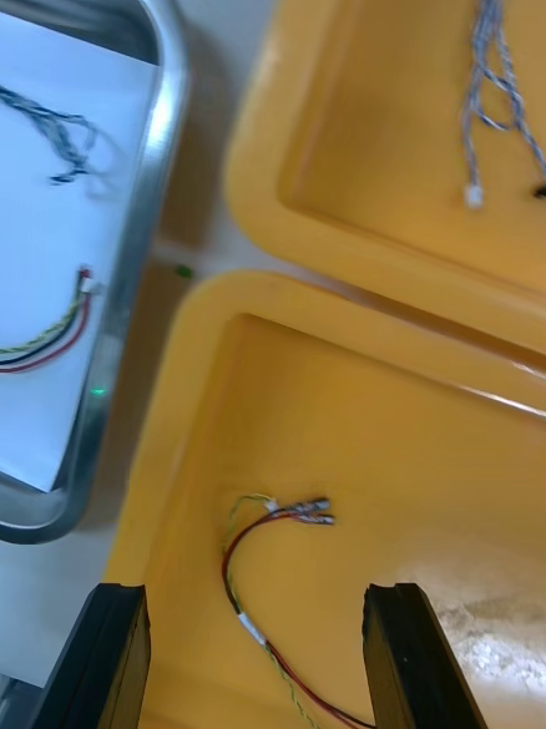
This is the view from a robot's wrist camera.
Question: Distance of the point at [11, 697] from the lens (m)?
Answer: 0.301 m

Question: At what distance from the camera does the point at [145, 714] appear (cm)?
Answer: 29.7 cm

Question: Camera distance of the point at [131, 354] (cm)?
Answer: 24.0 cm

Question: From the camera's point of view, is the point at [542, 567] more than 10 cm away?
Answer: Yes

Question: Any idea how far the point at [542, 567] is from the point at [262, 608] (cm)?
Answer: 14.8 cm

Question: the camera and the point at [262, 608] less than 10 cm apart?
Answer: No

